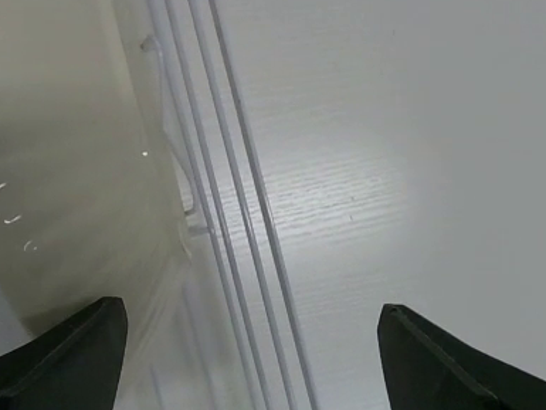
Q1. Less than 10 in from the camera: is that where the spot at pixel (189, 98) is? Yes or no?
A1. no

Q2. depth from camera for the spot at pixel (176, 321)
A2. 13.2 in

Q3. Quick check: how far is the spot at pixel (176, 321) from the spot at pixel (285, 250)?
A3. 3.2 in

